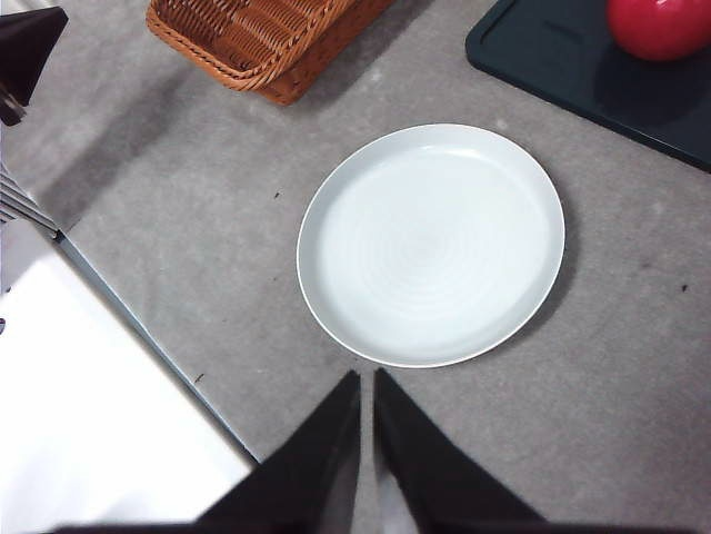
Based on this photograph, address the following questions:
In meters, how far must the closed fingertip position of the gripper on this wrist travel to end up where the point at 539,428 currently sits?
0.21

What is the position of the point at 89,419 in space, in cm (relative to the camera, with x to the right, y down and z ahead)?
(-20.9, 11.8, 38.3)

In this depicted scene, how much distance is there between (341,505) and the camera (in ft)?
0.30

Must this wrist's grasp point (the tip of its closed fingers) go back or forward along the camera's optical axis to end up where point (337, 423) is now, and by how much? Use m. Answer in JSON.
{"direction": "back", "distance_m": 0.029}

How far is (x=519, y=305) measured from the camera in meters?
0.32

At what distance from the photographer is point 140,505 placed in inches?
13.54

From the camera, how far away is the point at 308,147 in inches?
17.00

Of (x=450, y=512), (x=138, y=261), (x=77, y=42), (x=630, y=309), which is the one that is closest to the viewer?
(x=450, y=512)

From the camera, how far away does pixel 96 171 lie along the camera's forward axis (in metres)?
0.50

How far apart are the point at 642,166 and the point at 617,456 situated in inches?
7.40

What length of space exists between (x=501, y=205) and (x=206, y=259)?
23.9 cm

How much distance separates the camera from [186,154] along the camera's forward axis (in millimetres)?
473

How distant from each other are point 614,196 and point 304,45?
25.6 cm

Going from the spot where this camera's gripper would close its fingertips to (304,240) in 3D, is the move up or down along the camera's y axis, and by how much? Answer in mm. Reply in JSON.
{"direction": "up", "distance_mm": 48}

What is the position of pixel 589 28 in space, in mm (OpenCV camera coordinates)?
(174, -184, 390)

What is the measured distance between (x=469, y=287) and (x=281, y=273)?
145 mm

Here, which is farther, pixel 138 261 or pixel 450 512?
pixel 138 261

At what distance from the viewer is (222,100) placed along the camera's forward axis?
0.49 meters

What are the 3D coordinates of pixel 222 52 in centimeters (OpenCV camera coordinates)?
(-14.2, -21.3, 50.5)

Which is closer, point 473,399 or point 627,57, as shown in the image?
point 473,399

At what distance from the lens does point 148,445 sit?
361mm

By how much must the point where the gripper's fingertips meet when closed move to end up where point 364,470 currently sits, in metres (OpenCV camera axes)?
(-0.001, 0.098, 0.190)

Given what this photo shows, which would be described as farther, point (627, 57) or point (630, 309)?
point (627, 57)

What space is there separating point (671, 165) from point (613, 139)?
4.1 centimetres

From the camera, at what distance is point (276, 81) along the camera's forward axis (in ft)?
1.38

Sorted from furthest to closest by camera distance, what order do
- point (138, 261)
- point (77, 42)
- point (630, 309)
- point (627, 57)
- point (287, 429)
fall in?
point (77, 42) > point (138, 261) > point (627, 57) > point (287, 429) > point (630, 309)

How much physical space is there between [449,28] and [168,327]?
34.5 cm
